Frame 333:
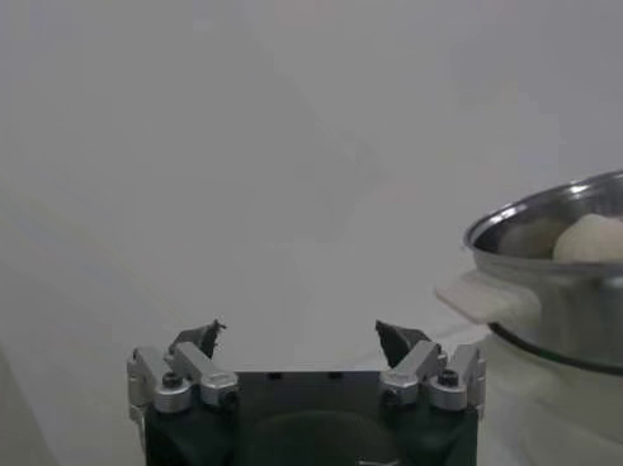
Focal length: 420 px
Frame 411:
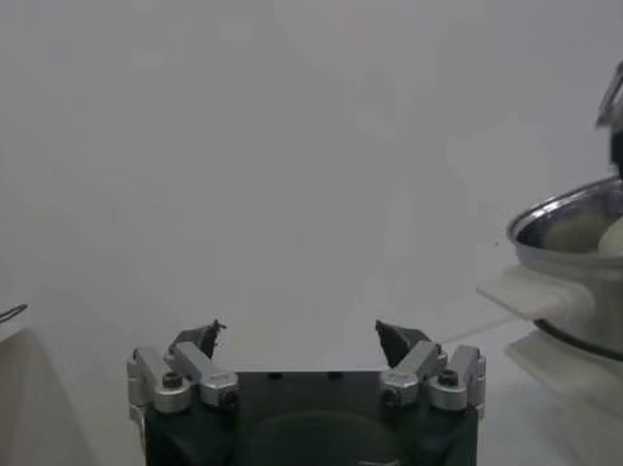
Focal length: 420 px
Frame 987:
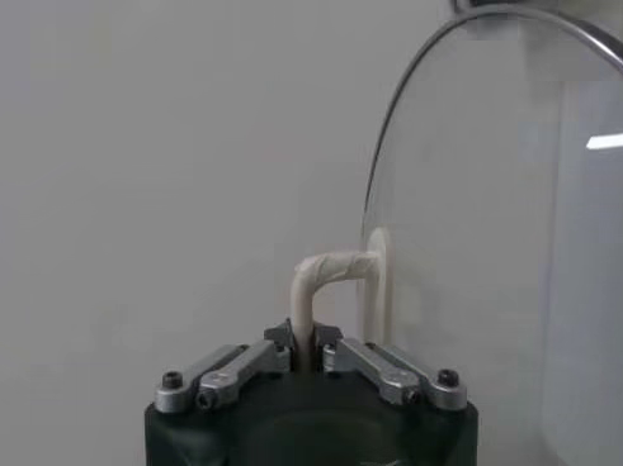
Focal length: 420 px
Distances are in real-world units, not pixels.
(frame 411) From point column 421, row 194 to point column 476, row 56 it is 9 in.
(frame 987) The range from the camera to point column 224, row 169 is 22 in.
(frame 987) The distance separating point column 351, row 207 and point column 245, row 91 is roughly 8 in.
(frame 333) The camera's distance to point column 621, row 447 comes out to 11 in.
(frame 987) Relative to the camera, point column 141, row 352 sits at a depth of 23 in.
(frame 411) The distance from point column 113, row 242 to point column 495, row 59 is 26 in.
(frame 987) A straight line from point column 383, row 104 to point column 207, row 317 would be 15 in long.
